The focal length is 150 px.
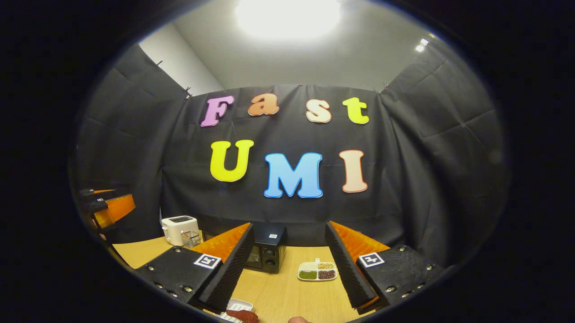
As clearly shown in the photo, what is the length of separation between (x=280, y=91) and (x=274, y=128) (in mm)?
419

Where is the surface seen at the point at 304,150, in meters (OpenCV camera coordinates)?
(0.093, -0.097, 0.859)

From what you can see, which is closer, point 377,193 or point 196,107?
point 377,193

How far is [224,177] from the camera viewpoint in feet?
2.765

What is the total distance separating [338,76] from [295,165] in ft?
7.175

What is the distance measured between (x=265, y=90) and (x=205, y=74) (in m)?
1.943

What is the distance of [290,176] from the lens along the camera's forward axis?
0.816 meters

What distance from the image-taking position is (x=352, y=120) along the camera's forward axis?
2.964 ft

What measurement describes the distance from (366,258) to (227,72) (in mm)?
3003

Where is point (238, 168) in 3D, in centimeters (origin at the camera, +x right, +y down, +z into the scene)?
(-31.0, 2.6, 85.6)

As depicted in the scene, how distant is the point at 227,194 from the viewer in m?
0.815

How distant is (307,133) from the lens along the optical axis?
0.893 m

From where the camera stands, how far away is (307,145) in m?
0.867

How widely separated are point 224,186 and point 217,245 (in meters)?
0.818

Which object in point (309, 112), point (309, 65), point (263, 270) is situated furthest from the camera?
point (309, 65)

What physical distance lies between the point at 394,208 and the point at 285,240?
688 mm

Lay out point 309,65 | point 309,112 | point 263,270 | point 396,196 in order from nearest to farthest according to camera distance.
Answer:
point 263,270 → point 396,196 → point 309,112 → point 309,65

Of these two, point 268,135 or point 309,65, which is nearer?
point 268,135

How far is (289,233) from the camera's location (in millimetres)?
718

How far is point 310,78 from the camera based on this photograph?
210.5 cm

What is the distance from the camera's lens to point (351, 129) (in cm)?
88.6

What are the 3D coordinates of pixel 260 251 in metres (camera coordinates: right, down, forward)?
(-0.098, 0.341, 0.406)

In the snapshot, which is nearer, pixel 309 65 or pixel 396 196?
pixel 396 196
